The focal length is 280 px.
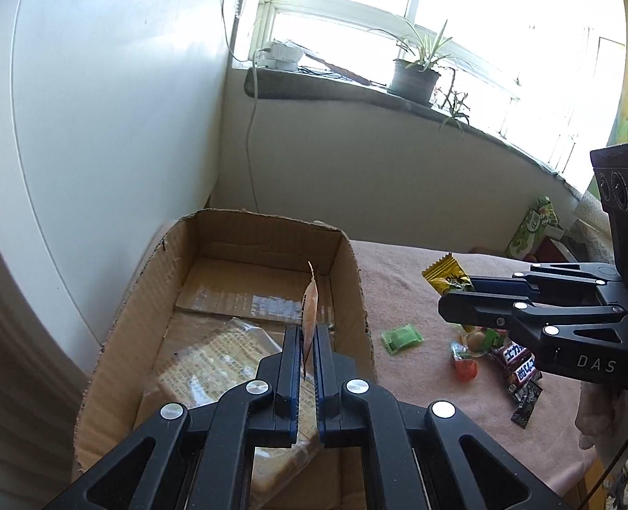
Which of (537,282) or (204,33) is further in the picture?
(204,33)

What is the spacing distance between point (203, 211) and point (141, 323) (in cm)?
13.2

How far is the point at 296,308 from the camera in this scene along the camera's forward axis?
0.876ft

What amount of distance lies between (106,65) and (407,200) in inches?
32.51

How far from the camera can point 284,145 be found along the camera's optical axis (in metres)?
0.683

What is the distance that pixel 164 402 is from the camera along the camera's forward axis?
0.536ft

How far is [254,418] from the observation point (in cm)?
6.9

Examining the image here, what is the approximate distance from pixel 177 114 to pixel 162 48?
12.7 centimetres

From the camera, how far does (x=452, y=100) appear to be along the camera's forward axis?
0.554 m

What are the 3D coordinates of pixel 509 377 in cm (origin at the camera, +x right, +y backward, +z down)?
(22.3, -23.3, 13.6)

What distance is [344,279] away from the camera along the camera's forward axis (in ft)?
0.858

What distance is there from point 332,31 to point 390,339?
4.705ft

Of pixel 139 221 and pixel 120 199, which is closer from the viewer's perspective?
pixel 120 199

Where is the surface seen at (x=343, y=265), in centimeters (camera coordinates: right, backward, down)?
(2.9, -27.1, 1.0)

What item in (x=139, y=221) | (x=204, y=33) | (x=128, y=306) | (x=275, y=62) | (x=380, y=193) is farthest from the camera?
(x=380, y=193)

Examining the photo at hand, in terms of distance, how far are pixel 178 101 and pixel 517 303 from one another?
17.35 inches

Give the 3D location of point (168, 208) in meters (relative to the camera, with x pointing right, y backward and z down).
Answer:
(-0.220, -0.375, -0.071)

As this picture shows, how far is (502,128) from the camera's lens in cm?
141.6

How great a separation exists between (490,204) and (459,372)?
2.835 feet

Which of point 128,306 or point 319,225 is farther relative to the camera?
point 319,225

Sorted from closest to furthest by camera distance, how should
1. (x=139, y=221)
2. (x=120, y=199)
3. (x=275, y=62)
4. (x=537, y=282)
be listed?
1. (x=537, y=282)
2. (x=120, y=199)
3. (x=139, y=221)
4. (x=275, y=62)

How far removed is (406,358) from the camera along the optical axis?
249mm

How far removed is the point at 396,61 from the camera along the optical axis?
644mm
